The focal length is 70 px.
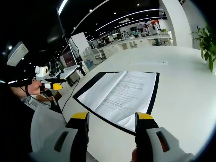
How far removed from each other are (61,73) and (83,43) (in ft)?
12.307

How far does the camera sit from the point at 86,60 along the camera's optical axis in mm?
4073

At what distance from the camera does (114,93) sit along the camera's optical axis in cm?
31.6

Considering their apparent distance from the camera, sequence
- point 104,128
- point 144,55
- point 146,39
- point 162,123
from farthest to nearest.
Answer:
1. point 146,39
2. point 144,55
3. point 104,128
4. point 162,123

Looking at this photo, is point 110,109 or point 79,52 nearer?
point 110,109

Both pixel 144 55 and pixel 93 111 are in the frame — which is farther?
pixel 144 55

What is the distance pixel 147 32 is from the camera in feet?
11.025

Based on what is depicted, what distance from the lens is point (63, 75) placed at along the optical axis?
0.661m

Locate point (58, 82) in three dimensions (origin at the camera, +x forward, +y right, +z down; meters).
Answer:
(0.326, -0.299, 0.002)

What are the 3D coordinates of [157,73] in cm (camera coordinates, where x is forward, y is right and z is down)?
(31.8, 24.7, -4.7)

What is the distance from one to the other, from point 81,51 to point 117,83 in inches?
177.52

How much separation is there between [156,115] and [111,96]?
20.0 cm

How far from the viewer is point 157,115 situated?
0.549 ft

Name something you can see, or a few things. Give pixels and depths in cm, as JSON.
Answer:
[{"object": "folder", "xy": [91, 86], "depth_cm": 47.8}]

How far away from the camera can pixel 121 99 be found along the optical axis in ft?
0.899

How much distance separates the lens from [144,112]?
0.618 ft

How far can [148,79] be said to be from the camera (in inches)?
12.12

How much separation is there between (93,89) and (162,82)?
0.381m
